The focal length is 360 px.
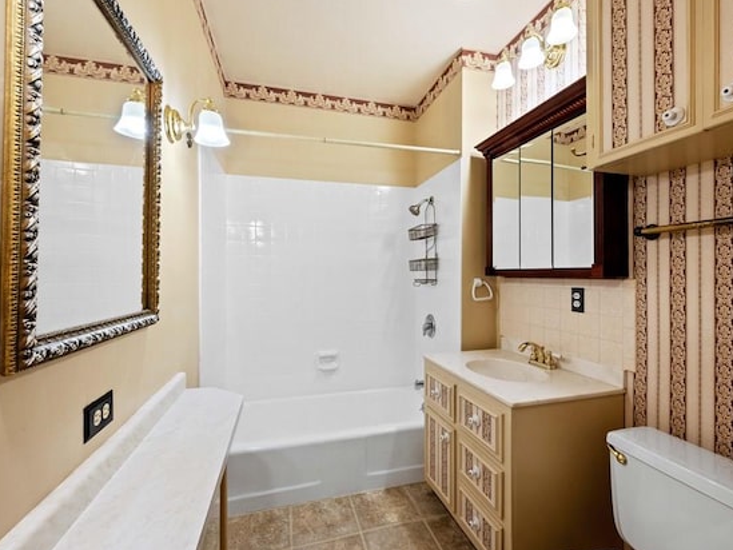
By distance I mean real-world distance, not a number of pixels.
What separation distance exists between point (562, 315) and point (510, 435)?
0.74 meters

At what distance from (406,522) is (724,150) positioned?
81.5 inches

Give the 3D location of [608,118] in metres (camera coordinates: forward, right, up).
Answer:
(1.22, 0.84, 0.55)

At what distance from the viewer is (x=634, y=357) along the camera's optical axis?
142 cm

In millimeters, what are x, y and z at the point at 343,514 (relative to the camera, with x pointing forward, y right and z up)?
(1958, -118, -1292)

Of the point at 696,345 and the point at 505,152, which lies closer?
the point at 696,345

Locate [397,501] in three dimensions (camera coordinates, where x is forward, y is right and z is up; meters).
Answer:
(2.06, 0.18, -1.29)

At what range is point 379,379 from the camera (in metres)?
3.01

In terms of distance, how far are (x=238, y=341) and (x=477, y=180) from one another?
6.77 feet

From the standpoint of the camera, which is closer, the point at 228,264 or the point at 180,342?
the point at 180,342

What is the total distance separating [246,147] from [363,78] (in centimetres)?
102

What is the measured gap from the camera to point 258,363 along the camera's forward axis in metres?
2.80

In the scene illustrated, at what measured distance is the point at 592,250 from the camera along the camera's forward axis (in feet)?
4.89

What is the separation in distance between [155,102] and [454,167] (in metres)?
1.70

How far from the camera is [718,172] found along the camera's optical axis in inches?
44.5

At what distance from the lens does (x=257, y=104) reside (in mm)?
2788

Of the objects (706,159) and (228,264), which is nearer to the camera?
(706,159)

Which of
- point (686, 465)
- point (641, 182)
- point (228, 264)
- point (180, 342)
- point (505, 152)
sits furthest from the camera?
point (228, 264)

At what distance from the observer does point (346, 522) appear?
190cm

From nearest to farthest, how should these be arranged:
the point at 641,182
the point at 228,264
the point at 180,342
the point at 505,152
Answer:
the point at 641,182, the point at 180,342, the point at 505,152, the point at 228,264

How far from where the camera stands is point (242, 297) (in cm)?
277

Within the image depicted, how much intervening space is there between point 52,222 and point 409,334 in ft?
8.53

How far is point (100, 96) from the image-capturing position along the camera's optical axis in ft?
3.29
